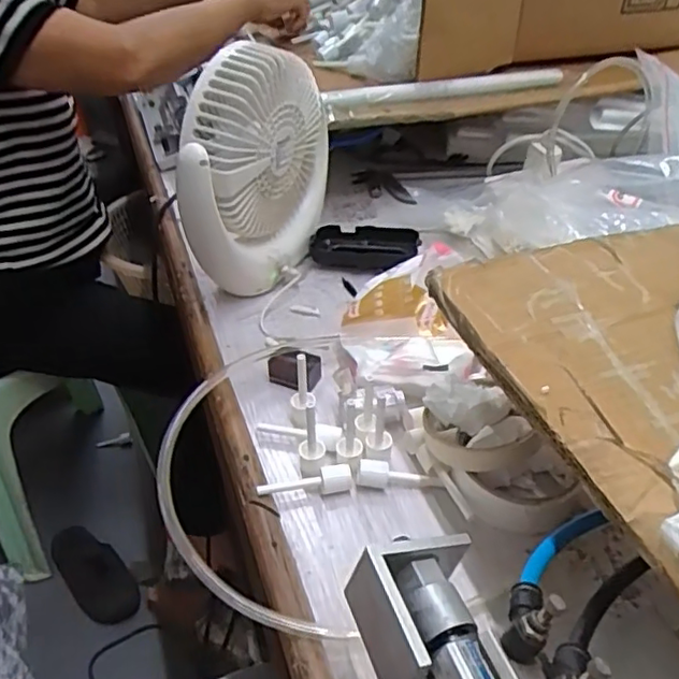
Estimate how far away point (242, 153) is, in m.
0.57
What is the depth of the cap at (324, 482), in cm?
44.1
